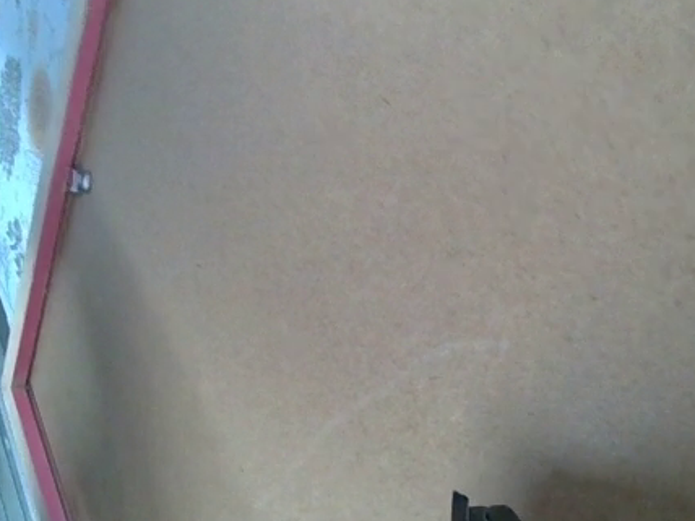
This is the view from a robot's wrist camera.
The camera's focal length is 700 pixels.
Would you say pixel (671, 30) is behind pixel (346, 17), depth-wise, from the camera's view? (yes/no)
No
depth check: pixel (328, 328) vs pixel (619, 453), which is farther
Pixel (328, 328)
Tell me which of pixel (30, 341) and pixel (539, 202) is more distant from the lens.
Pixel (30, 341)
